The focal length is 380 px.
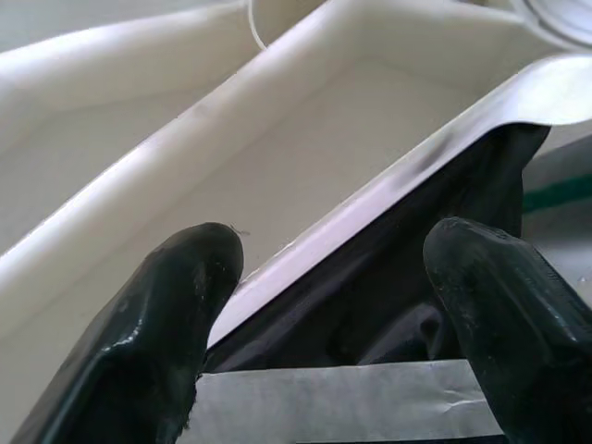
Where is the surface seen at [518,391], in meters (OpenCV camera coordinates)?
(0.039, 0.030, 0.063)

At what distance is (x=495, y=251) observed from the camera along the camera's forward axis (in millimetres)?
71

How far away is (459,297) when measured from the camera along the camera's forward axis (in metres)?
0.081

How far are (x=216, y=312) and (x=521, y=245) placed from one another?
0.218 feet

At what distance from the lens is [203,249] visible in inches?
3.12

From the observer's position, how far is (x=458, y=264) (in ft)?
0.267

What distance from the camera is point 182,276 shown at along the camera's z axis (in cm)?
7.0

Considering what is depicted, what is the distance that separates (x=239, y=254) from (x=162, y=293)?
35 mm

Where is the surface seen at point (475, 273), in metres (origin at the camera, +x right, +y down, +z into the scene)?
(0.037, 0.011, 0.075)

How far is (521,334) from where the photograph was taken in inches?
2.42

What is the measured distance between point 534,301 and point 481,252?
0.58 inches

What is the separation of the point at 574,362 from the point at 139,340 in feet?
0.222

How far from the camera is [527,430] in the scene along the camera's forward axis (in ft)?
0.211

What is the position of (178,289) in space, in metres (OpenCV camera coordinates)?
(-0.022, 0.013, 0.068)

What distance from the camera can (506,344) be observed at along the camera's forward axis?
0.065 m

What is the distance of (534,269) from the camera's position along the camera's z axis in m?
0.066

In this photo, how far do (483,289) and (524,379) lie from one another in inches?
0.67
